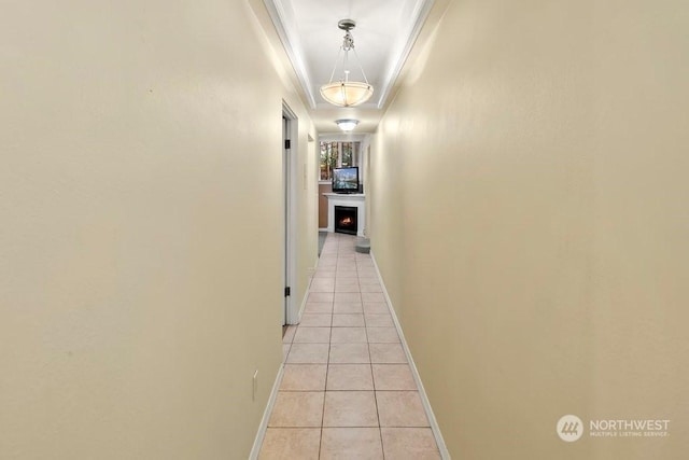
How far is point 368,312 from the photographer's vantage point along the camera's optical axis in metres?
4.39

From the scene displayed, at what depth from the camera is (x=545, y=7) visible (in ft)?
3.36

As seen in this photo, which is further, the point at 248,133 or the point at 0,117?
the point at 248,133

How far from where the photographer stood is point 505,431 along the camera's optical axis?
4.16 feet

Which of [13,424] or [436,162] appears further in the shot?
[436,162]

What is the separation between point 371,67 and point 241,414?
3245 millimetres

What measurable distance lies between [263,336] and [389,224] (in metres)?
2.67

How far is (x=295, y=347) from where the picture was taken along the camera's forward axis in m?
3.47

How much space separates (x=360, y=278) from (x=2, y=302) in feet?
17.9

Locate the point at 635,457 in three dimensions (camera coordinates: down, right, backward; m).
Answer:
(0.43, 0.55, -0.72)

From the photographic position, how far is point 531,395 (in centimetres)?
110

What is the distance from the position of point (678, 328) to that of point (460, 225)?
1184 mm

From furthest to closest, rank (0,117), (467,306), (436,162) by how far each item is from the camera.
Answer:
1. (436,162)
2. (467,306)
3. (0,117)

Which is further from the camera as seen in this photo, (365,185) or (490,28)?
(365,185)

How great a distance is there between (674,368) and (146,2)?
130 cm

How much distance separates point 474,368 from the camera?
159 centimetres

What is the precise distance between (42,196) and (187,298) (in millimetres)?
635

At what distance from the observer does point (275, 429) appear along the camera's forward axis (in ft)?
7.58

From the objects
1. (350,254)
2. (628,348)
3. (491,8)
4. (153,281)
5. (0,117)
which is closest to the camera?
(0,117)

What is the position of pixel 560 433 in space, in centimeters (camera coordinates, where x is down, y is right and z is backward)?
(51, 54, -95)

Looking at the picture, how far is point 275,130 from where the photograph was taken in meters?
2.62

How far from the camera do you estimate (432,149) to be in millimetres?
2346

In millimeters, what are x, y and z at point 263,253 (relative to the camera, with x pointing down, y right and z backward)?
(143, -489, -2291)
